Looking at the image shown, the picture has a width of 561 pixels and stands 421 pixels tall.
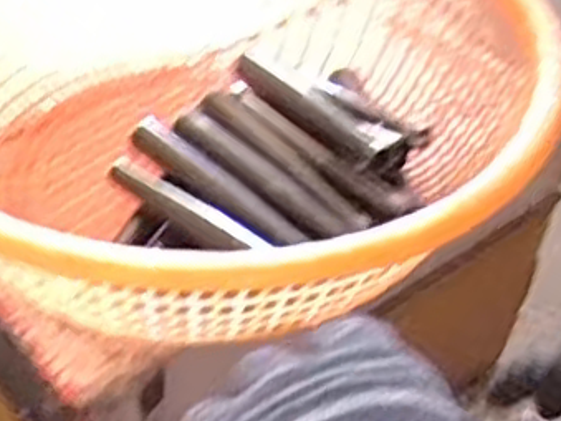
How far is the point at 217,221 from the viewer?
0.56 m

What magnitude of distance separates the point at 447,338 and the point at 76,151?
1.167 ft

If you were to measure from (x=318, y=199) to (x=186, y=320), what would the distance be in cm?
13.6

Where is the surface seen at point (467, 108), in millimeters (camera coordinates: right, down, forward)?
(120, -65, 643)

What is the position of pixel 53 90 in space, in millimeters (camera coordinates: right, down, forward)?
(-166, -88, 703)

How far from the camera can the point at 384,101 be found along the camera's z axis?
2.286ft

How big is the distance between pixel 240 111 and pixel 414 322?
0.892 ft

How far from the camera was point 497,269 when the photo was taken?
0.79m

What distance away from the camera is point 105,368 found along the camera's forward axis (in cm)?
53.3

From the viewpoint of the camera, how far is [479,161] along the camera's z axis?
60.2 centimetres

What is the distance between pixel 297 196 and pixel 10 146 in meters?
0.21

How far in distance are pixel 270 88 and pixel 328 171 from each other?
0.277 feet

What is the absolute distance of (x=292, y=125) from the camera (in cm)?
63.4

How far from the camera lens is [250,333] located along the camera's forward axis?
502 mm

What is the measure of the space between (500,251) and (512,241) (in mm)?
12

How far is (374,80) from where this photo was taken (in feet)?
2.29

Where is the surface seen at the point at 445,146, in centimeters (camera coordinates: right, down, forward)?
(10.7, -4.1, 64.8)

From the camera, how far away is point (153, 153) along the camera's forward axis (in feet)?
1.98
